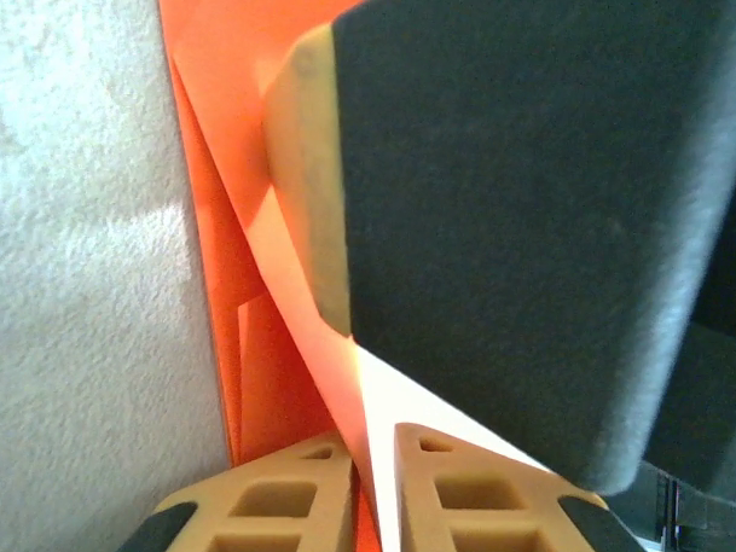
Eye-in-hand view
How long would a straight line from pixel 247,138 to pixel 296,208 be, in cm? Reply in plain English.
Answer:
The segment joining pixel 247,138 and pixel 296,208 has a length of 1.9 centimetres.
Determine whether pixel 254,99 is positioned at a distance of less than 9 centimetres from the camera.
Answer:
Yes
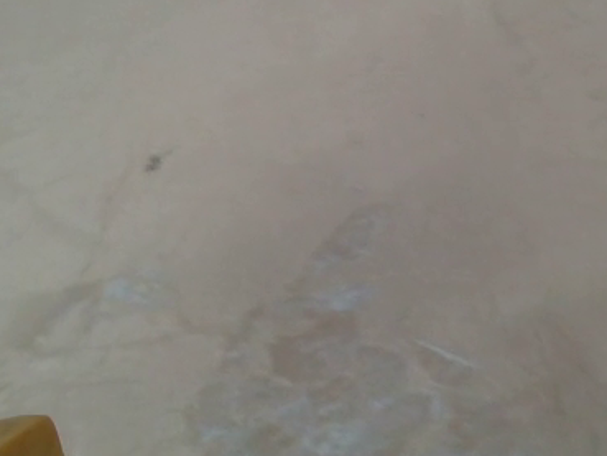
How long would a straight line from pixel 38,76 to pixel 387,13 be, in cm? Reply in plain English.
Answer:
The segment joining pixel 38,76 and pixel 387,13 has a length of 15.9 centimetres.
Determine whether pixel 387,13 is positioned at a distance of less than 45 centimetres from the camera.
Answer:
Yes
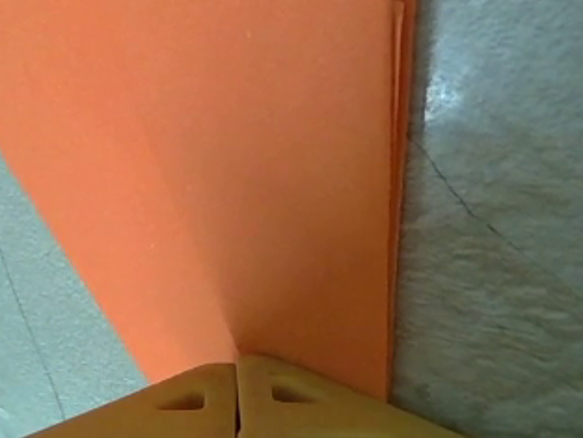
How long would a straight line from pixel 358,364 to pixel 23,416 be, in cm? Reply in plain English.
Answer:
The segment joining pixel 358,364 and pixel 23,416 has a length of 9.6 centimetres.
Determine whether pixel 237,103 is positioned at a distance of less than 11 centimetres from the camera.
Answer:
Yes
